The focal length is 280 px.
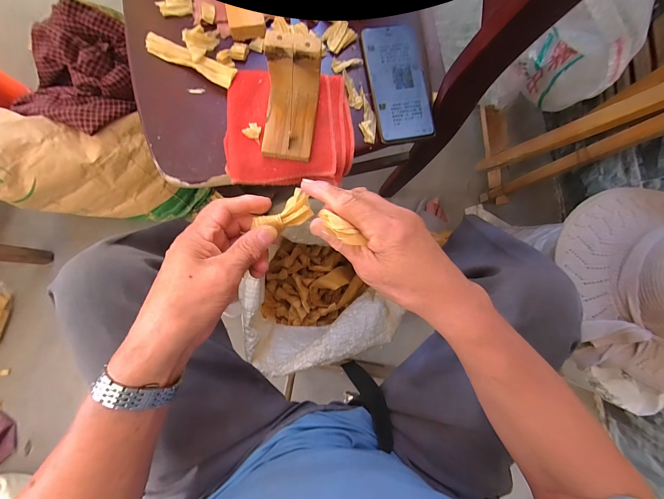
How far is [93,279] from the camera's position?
11.53 inches

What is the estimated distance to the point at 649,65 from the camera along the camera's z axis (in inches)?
17.75

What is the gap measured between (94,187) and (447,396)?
0.757 metres

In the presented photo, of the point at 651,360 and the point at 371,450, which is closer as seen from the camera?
the point at 371,450

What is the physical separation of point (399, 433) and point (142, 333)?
0.327m

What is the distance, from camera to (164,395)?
0.218 m

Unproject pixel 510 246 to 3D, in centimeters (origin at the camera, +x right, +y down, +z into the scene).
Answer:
(27.3, -0.5, 42.9)

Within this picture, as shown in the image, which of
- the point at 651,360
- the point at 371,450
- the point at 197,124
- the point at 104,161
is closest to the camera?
the point at 371,450

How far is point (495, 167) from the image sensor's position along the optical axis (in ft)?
2.165

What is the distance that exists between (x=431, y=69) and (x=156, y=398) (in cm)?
51.1

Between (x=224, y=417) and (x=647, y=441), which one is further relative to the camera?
(x=647, y=441)

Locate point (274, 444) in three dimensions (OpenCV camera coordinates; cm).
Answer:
(-7.0, 23.7, 34.2)

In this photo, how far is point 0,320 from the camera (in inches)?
28.38

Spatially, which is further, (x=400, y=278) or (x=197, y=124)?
(x=197, y=124)

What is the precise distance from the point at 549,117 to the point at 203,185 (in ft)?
3.233

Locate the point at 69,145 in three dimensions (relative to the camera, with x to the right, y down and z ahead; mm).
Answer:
(-503, -199, 539)

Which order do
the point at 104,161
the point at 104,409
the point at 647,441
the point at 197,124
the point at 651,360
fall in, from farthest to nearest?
1. the point at 647,441
2. the point at 104,161
3. the point at 651,360
4. the point at 197,124
5. the point at 104,409

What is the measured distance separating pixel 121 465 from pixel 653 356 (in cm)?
64.8

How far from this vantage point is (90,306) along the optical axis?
29.2 centimetres

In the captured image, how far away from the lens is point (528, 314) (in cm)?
31.6

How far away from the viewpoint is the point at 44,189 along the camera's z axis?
0.546 meters

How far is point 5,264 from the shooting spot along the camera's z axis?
77.4cm

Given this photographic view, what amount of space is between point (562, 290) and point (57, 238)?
3.712 feet
